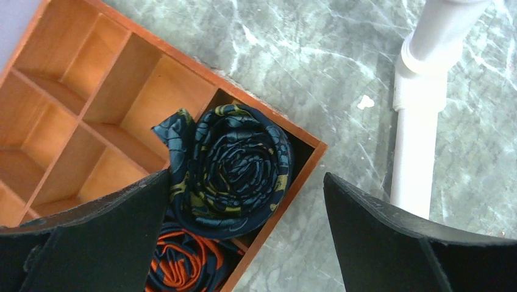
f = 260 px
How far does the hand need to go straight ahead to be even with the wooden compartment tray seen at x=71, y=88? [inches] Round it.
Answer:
5 in.
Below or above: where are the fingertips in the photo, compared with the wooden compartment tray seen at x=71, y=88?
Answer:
Below.
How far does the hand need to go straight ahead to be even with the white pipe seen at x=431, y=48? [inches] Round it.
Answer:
2 in.
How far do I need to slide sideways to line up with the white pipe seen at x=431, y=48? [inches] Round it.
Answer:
4 in right.
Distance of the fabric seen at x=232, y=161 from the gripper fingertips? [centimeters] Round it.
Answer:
2 cm.
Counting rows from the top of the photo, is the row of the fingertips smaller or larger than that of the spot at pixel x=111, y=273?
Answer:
Smaller.
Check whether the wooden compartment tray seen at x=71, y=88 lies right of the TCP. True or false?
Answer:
False.
